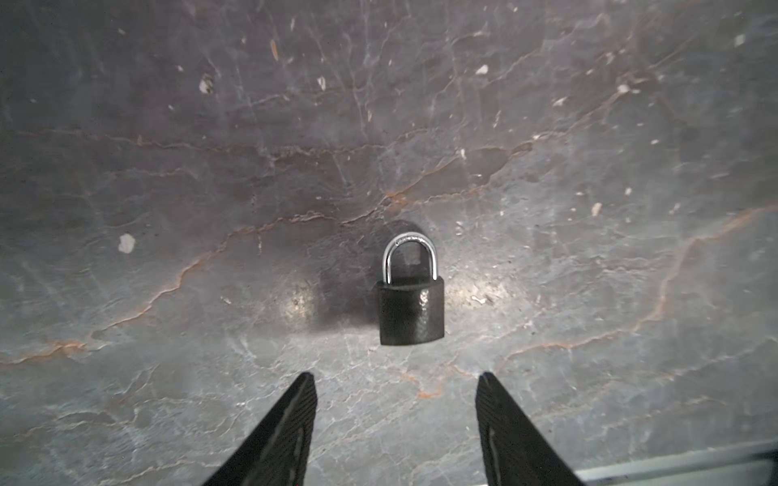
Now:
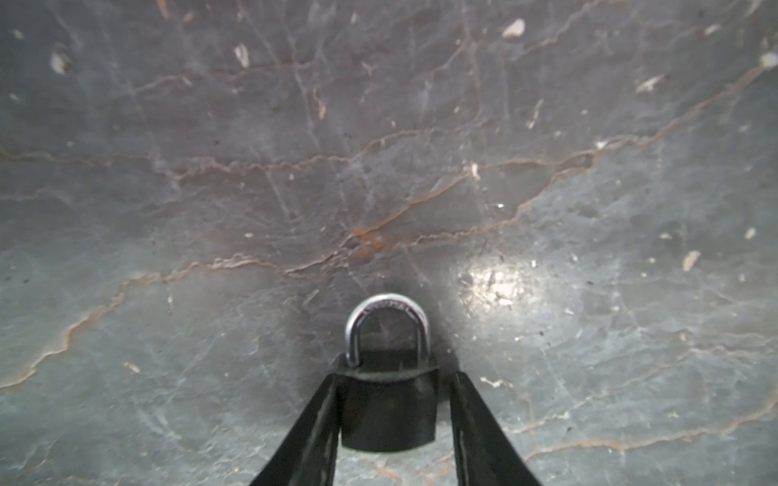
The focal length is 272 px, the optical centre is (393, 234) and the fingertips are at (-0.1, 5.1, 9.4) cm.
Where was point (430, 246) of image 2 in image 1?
[436, 203]
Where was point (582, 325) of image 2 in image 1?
[535, 255]
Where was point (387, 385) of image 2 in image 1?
[412, 292]
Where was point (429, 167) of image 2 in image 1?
[435, 151]
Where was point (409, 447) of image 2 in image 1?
[426, 341]
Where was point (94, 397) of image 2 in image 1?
[194, 326]
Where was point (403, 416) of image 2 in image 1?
[422, 315]
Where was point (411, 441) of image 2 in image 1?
[428, 336]
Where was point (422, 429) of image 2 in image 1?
[435, 326]
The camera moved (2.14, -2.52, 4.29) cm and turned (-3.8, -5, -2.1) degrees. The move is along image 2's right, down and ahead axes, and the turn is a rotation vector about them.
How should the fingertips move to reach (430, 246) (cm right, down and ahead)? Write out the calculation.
In image 1: (436, 203)
Lens distortion: small
Without the rotation = (436, 203) rotated by (3.8, 5, 2.1) degrees = (463, 186)
Parallax in y = 186 − 246 = -60 px
Pixels from centre = 186 − 234 = -48 px
Depth = (focal length × move down − pixels from centre × move ahead) ÷ parallax = (272 × (-2.52) − (-48) × 4.29) ÷ (-60) = (-685.44 − (-205.92)) ÷ (-60) = -479.52 ÷ (-60) = 8.0 cm
Right of the camera = (x − centre x) × depth ÷ focal length = (430 − 393) × 8.0 ÷ 272 = 1.1 cm
Down from the camera = (y − centre y) × depth ÷ focal length = (246 − 234) × 8.0 ÷ 272 = 0.4 cm
Offset = (right, down, depth) − fingertips = (1.1, 0.4, 8.0) − (-0.1, 5.1, 9.4) = (1.2, -4.7, -1.4) cm
Between the fingers? no
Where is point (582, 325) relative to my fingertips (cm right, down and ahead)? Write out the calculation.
In image 1: (535, 255)
Lens distortion: small
Without the rotation = (535, 255) rotated by (3.8, 5, 2.1) degrees = (566, 243)
Parallax in y = 243 − 325 = -82 px
Pixels from centre = 243 − 234 = 9 px
Depth = (focal length × move down − pixels from centre × move ahead) ÷ parallax = (272 × (-2.52) − 9 × 4.29) ÷ (-82) = (-685.44 − 38.61) ÷ (-82) = -724.05 ÷ (-82) = 8.8 cm
Right of the camera ≈ 6.1 cm
Down from the camera ≈ 2.8 cm
Offset = (right, down, depth) − fingertips = (6.1, 2.8, 8.8) − (-0.1, 5.1, 9.4) = (6.2, -2.3, -0.6) cm
Between the fingers? no
